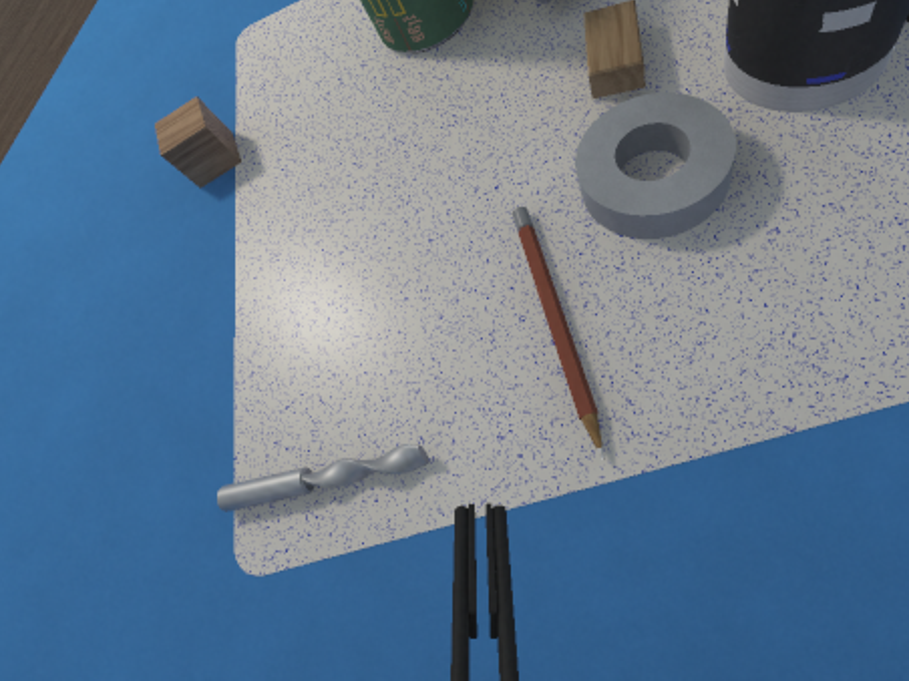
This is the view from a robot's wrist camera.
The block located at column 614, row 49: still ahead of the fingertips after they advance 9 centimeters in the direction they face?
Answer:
Yep
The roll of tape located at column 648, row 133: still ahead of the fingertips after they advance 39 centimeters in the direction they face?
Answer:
Nope
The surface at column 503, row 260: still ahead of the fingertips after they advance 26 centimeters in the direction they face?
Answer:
Nope
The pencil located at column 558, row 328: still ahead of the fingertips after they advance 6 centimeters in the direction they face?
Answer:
Yep
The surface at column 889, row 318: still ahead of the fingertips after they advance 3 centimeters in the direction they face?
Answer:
Yep
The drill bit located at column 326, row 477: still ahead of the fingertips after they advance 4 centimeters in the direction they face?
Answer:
Yep
